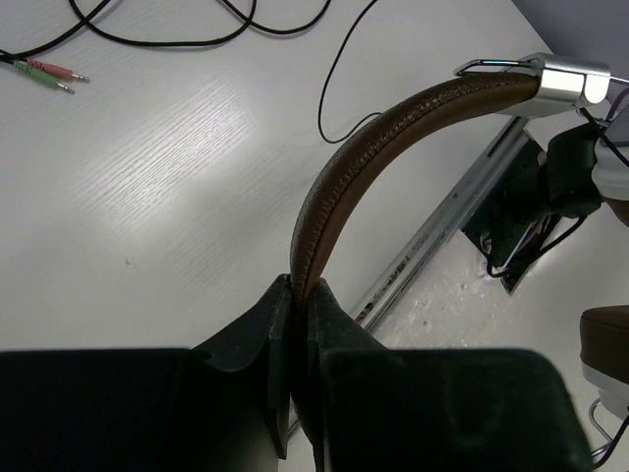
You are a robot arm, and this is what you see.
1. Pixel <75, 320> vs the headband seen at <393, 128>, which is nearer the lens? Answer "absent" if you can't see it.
The headband seen at <393, 128>
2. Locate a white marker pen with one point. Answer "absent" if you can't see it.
absent
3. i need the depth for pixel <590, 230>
Approximately 56 centimeters
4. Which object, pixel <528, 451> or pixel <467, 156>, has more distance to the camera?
Pixel <467, 156>
